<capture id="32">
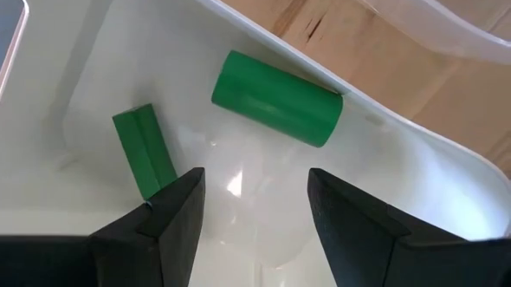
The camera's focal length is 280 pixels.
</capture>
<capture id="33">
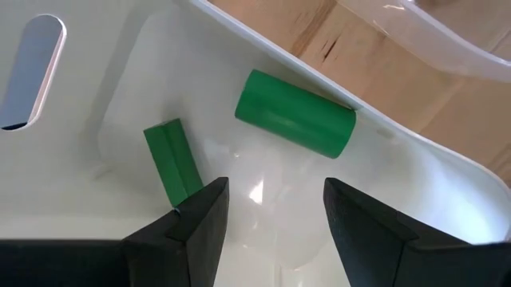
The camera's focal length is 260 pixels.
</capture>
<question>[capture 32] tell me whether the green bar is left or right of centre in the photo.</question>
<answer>left</answer>
